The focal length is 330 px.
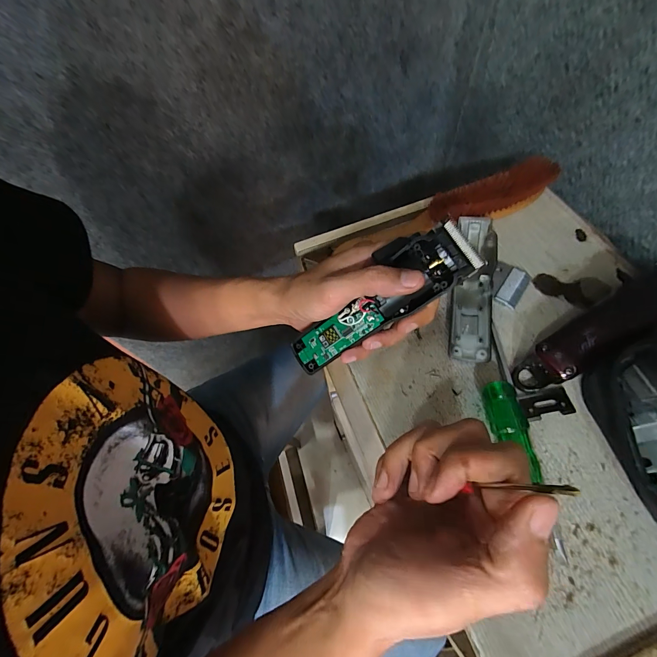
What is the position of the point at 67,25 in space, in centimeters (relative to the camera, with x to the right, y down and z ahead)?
(-24.2, -28.2, 30.3)

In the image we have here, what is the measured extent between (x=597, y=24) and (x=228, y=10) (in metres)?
0.36

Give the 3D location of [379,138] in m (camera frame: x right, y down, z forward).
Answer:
(0.086, -0.317, 0.545)

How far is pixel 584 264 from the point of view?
0.33 m

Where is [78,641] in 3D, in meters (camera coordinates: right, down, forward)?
(-0.141, 0.176, 0.183)

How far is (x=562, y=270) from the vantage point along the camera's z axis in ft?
1.08

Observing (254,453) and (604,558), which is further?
(254,453)

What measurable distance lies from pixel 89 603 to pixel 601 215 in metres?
0.56

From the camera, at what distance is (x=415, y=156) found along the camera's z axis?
0.60 meters

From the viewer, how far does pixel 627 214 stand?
34.1cm

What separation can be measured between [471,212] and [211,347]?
72.5cm

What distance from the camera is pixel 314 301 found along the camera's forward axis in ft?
0.82

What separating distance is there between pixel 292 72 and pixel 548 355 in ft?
1.42

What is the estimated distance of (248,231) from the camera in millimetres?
592

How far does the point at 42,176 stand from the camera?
398 mm

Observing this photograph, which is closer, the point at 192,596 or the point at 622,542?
the point at 622,542

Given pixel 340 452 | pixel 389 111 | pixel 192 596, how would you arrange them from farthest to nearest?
1. pixel 340 452
2. pixel 389 111
3. pixel 192 596

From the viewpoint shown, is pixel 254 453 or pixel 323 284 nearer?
pixel 323 284

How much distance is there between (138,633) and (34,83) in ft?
1.64

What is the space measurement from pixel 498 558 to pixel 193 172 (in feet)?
1.74

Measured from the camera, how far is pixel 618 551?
0.716ft

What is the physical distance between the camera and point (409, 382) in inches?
11.28

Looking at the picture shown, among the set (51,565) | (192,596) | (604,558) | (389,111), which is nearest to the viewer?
(51,565)
